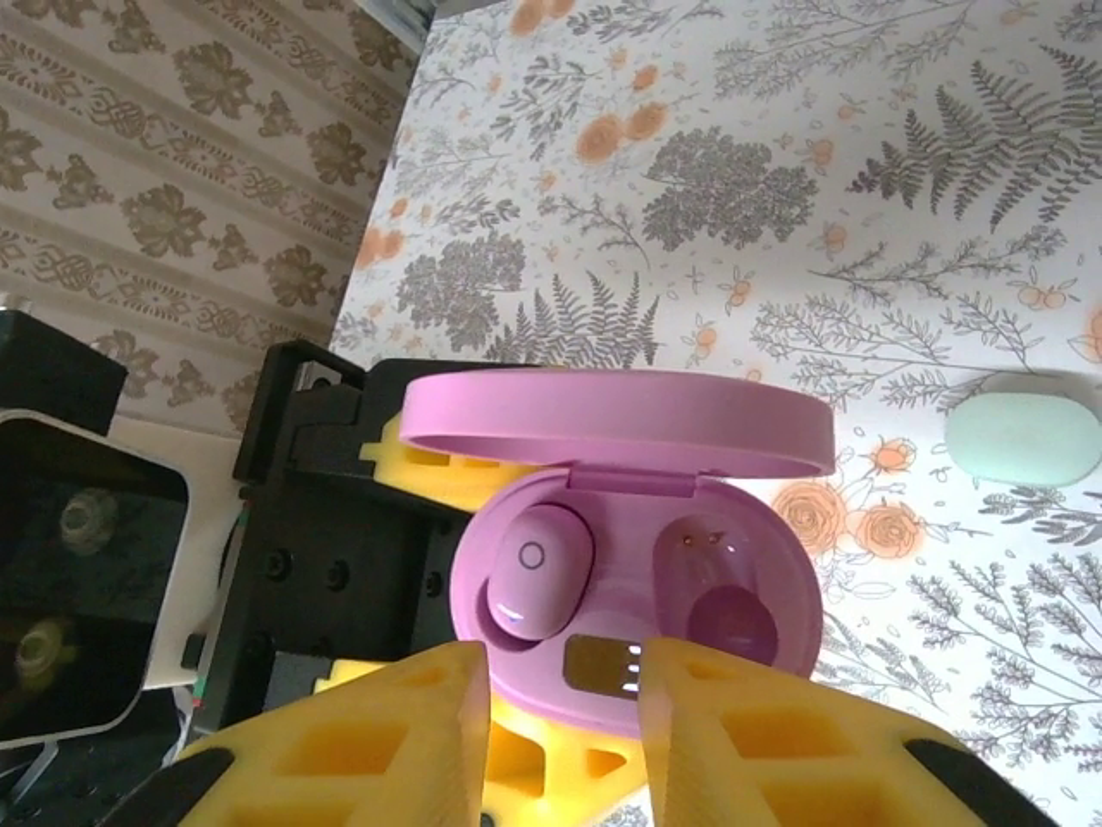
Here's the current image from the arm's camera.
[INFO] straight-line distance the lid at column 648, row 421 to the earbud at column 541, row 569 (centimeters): 3.8
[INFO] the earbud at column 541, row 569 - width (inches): 0.6
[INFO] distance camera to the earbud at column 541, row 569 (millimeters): 105
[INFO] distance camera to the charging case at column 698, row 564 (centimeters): 10.2
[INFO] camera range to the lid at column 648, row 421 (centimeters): 7.8
